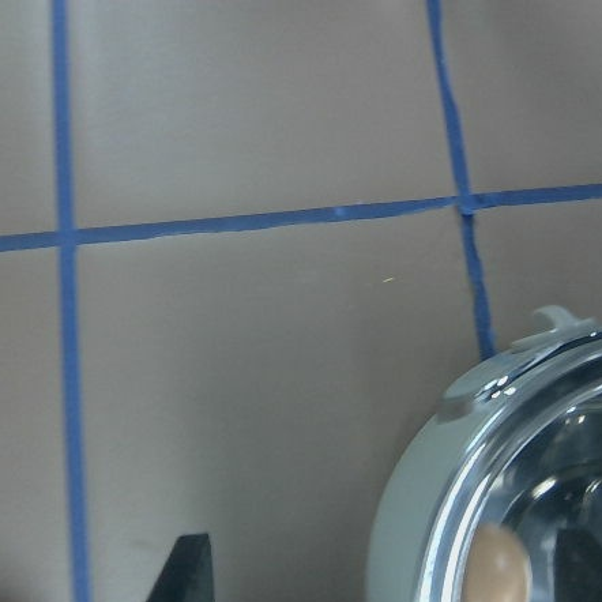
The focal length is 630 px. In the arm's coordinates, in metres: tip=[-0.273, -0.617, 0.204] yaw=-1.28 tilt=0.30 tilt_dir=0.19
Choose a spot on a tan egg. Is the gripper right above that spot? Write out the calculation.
Tan egg: at (497, 578)
Going straight down, the gripper lands at: (341, 498)
Gap right in the picture ≈ 0.071 m
Gap up in the picture ≈ -0.033 m
Picture right, in the arm's axes = (cos(yaw), sin(yaw)) = (cos(-1.28), sin(-1.28)) = (0.287, -0.958)
Picture up, in the arm's axes = (-sin(yaw), cos(yaw)) = (0.958, 0.287)
Move = gap right × picture right + gap up × picture up = 0.071 × (0.287, -0.958) + (-0.033) × (0.958, 0.287) = (-0.011, -0.077) m
Target = tip + move = (-0.273, -0.617) + (-0.011, -0.077) = (-0.284, -0.694) m
Length of the move = √((-0.011)² + (-0.077)²) = 0.078 m
Lined up (within 0.02 m)? 0.078 ≥ 0.02, so no
